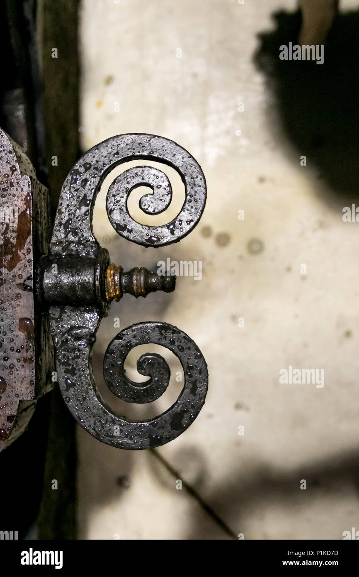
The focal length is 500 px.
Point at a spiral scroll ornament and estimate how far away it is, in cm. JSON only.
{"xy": [110, 282], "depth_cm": 25.7}
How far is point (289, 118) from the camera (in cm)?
35.8
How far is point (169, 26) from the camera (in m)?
0.360
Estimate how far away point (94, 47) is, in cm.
36.5
